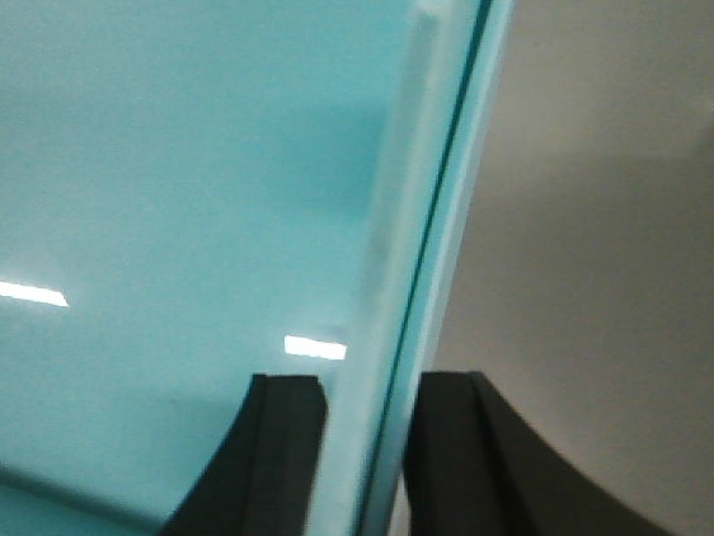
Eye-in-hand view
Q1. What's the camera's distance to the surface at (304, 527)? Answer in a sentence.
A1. The distance between the camera and the surface at (304, 527) comes out to 3.1 inches.

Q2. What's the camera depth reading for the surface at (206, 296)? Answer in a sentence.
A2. Relative to the camera, the surface at (206, 296) sits at a depth of 7.7 inches.

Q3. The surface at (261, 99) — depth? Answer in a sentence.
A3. From the lens, the surface at (261, 99) is about 7.5 inches away.

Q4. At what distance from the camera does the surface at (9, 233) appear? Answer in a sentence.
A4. From where the picture was taken, the surface at (9, 233) is about 8.2 inches away.

